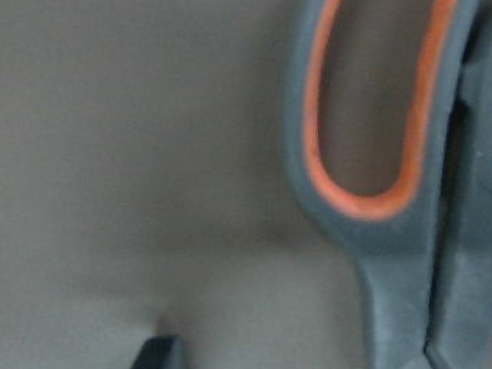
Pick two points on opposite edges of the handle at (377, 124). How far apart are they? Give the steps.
Real span ~ 3.3 cm
Edge pixels: (284, 108), (446, 137)
Apparent span = sqrt((446 - 284)**2 + (137 - 108)**2) = 165 px
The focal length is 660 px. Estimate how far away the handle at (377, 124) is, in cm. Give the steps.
Depth = focal length * real span / apparent span = 660 * 3.3 / 165 = 13.2 cm
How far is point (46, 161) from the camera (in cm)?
13.8
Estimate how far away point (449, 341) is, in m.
0.137
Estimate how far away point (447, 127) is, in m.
0.134
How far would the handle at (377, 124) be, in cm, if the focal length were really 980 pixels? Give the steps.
Depth = focal length * real span / apparent span = 980 * 3.3 / 165 = 19.6 cm
